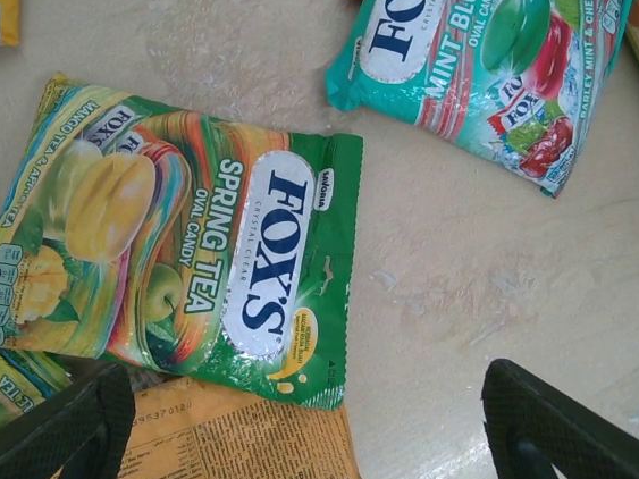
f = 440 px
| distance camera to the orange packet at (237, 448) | 0.19 m |
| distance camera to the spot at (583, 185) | 0.27 m |
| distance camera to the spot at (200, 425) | 0.19 m |
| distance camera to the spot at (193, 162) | 0.20 m |
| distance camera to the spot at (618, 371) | 0.26 m |
